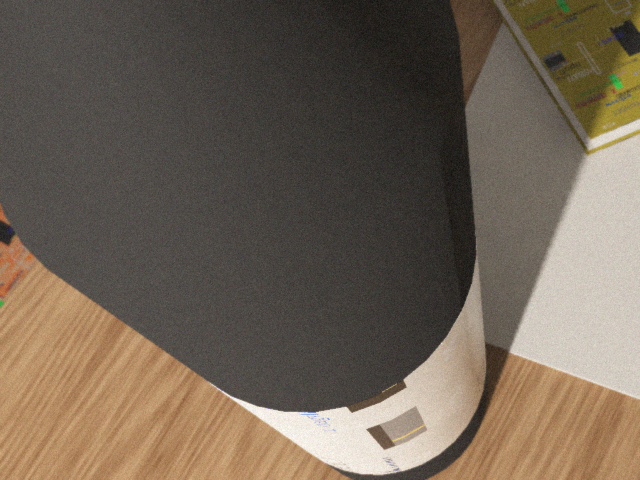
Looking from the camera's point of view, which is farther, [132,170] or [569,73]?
[569,73]

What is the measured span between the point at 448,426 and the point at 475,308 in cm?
6.7

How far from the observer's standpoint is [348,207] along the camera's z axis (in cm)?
11.4

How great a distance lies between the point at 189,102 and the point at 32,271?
1.139ft

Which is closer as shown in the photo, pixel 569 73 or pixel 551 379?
pixel 551 379

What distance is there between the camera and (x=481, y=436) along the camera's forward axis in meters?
0.33

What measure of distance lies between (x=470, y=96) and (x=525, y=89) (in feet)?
0.09

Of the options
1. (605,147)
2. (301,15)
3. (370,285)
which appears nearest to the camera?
(301,15)

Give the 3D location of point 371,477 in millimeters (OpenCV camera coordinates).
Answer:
(20, 94, 300)

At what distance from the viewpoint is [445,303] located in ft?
0.56

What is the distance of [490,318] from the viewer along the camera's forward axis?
13.61 inches

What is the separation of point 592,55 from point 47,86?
1.078ft

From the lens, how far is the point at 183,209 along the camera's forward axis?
10.7 centimetres

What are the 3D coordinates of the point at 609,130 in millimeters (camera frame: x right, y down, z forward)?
(134, -51, 354)

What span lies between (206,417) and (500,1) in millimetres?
262

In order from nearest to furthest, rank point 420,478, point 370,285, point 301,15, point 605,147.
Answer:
point 301,15 < point 370,285 < point 420,478 < point 605,147

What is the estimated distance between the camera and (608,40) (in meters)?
0.37

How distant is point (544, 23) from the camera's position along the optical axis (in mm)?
385

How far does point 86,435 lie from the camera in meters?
0.37

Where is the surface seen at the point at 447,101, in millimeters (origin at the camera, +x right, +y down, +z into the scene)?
(20, -22, 122)

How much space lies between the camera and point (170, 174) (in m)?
0.10

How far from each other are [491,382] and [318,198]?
0.25 m
